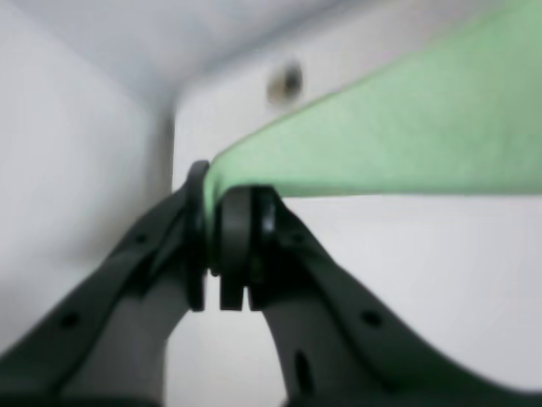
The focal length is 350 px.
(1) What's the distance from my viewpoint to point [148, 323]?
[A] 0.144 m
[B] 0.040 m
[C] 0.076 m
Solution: C
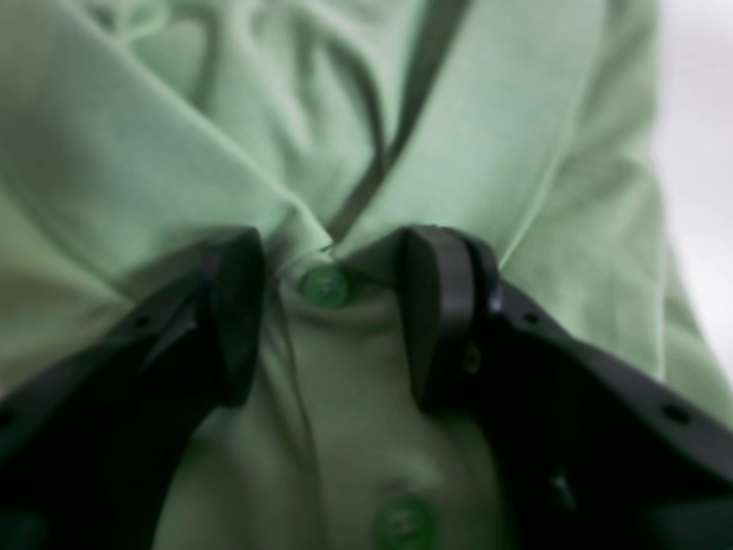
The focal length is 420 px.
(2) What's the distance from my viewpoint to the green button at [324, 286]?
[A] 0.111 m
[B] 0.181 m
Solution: A
